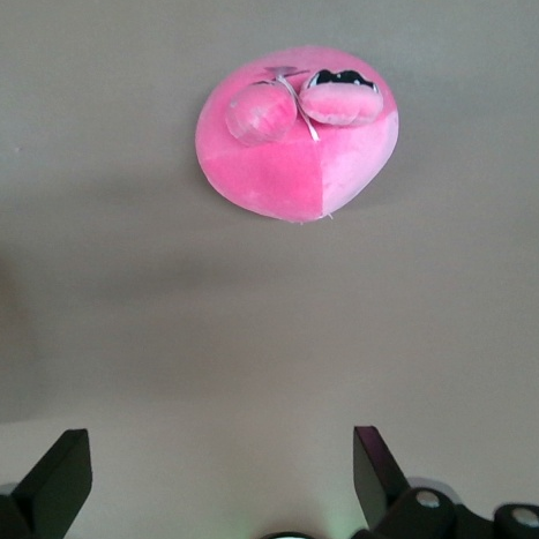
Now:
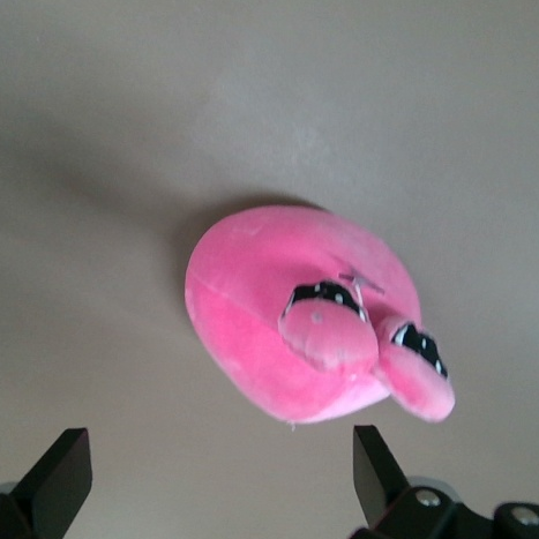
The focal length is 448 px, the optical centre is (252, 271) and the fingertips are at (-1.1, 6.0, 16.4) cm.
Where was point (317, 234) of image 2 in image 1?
[245, 71]
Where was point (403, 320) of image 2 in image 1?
[316, 72]
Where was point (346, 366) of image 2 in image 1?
[268, 118]
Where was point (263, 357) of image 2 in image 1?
[256, 169]
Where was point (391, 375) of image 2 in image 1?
[316, 108]
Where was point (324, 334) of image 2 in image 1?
[241, 109]
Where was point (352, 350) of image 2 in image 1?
[262, 104]
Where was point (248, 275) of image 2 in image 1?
[216, 128]
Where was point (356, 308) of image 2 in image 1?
[265, 83]
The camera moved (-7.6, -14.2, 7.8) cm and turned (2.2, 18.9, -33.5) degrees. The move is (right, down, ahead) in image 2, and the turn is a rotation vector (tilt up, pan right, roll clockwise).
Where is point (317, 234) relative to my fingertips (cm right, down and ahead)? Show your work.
Match in image 1: (245, 71)
Lens distortion: small
Corrected for the turn = (245, 71) rotated by (-2.2, -18.9, 33.5) degrees = (212, 74)
Shift in y = 74 - 234 = -160 px
Pixels from centre = 74 - 271 = -197 px
Depth = (focal length * move down - pixels from centre * move ahead) / shift = (448 * (-14.2) - (-197) * 7.8) / (-160) = (-6361.6 - (-1536.6)) / (-160) = -4825 / (-160) = 30.2 cm
Right of the camera = (x - centre x) * depth / focal length = (317 - 252) * 30.2 / 448 = 4.4 cm
Down from the camera = (y - centre y) * depth / focal length = (234 - 271) * 30.2 / 448 = -2.5 cm
Offset = (right, down, depth) - fingertips = (4.4, -2.5, 30.2) - (-1.1, 6.0, 16.4) = (5.5, -8.5, 13.8) cm
Would closing now pinch that exact spot? no
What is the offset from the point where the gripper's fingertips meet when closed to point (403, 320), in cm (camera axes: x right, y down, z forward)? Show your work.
Match in image 1: (316, 72)
Lens distortion: small
Corrected for the turn = (316, 72) rotated by (-2.2, -18.9, 33.5) degrees = (266, 121)
Shift in y = 121 - 320 = -199 px
Pixels from centre = 121 - 271 = -150 px
Depth = (focal length * move down - pixels from centre * move ahead) / shift = (448 * (-14.2) - (-150) * 7.8) / (-199) = (-6361.6 - (-1170)) / (-199) = -5191.6 / (-199) = 26.1 cm
Right of the camera = (x - centre x) * depth / focal length = (403 - 252) * 26.1 / 448 = 8.8 cm
Down from the camera = (y - centre y) * depth / focal length = (320 - 271) * 26.1 / 448 = 2.9 cm
Offset = (right, down, depth) - fingertips = (8.8, 2.9, 26.1) - (-1.1, 6.0, 16.4) = (9.9, -3.1, 9.7) cm
Would closing now pinch that exact spot? no
